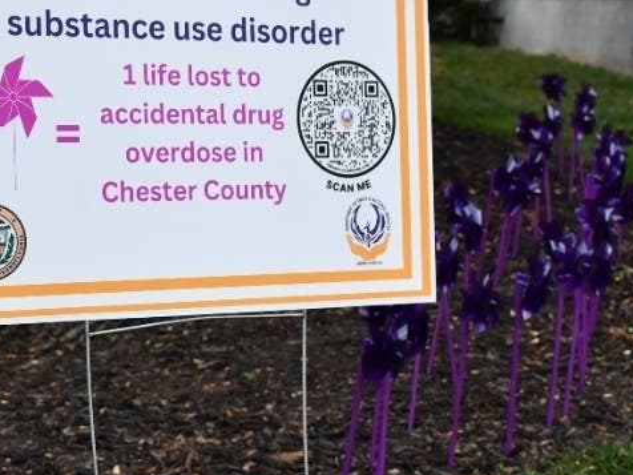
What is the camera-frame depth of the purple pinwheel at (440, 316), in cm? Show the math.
Edges: (441, 234), (427, 373)
True span across the view ≈ 38.3 cm
Apparent span = √((441 - 427)² + (373 - 234)²) = 140 px
Focal length ≈ 1360 px
Depth = focal length · true span / apparent span = 1360 · 38.3 / 140 = 372.1 cm
